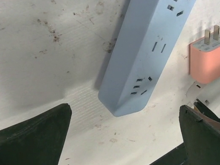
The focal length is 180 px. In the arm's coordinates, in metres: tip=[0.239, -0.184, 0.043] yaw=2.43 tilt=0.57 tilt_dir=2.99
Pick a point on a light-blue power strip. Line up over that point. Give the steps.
Light-blue power strip: pixel (151, 46)
Where the gripper would land: (121, 103)
Offset right in the picture ~ 0.026 m
Offset up in the picture ~ 0.045 m
Picture right, in the arm's axes = (cos(yaw), sin(yaw)) = (cos(2.43), sin(2.43)) = (-0.757, 0.653)
Picture up, in the arm's axes = (-sin(yaw), cos(yaw)) = (-0.653, -0.757)
Move = offset right * picture right + offset up * picture up = 0.026 * (-0.757, 0.653) + 0.045 * (-0.653, -0.757) = (-0.049, -0.017) m
New position = tip + move = (0.239, -0.184) + (-0.049, -0.017) = (0.190, -0.201) m
Length of the move = sqrt((-0.049)**2 + (-0.017)**2) = 0.052 m
Already lined up (within 0.02 m)? 0.052 >= 0.02, so no
